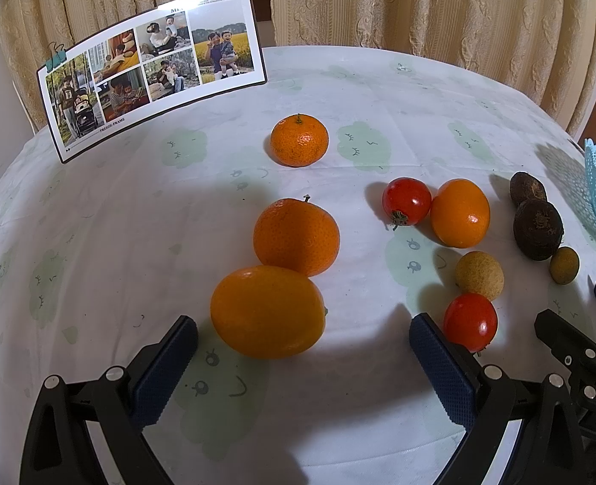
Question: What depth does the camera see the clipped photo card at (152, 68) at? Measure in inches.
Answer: 8.8 inches.

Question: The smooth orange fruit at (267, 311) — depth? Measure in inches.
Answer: 3.4 inches.

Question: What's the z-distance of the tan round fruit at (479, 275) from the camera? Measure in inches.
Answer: 4.1 inches.

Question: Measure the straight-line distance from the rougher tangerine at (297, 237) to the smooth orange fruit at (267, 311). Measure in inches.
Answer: 1.3 inches.

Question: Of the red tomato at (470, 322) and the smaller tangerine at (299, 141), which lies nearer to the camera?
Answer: The red tomato.

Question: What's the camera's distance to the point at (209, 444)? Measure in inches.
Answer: 3.2 inches.

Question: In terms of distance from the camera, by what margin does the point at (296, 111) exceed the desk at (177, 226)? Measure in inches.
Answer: 3.2 inches.

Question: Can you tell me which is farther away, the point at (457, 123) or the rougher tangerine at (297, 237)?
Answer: The point at (457, 123).

